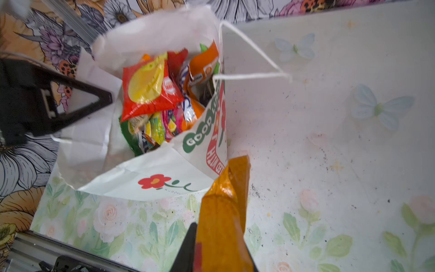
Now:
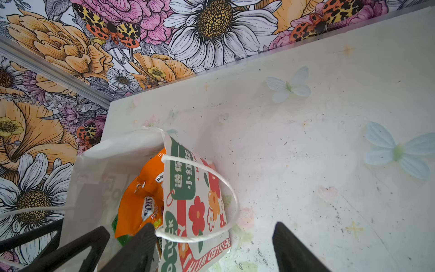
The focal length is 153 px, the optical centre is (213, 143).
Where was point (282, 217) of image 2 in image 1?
[277, 157]
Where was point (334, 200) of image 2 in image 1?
[323, 145]
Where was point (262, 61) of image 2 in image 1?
[273, 24]
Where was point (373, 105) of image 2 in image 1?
[365, 71]
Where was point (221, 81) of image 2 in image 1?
[230, 37]
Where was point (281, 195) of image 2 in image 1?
[278, 139]
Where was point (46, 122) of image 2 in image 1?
[24, 41]
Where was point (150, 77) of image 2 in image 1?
hidden
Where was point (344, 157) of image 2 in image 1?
[336, 111]
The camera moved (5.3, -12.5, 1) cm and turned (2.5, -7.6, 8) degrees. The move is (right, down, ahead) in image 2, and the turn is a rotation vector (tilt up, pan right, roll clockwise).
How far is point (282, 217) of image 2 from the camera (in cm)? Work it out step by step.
In image 1: (277, 157)
Lens distortion: small, but non-square pixels can throw off triangulation
Depth ≈ 32.7 cm
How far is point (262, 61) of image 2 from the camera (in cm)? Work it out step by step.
In image 1: (273, 24)
Lens distortion: small, but non-square pixels can throw off triangulation
Depth ≈ 45.0 cm
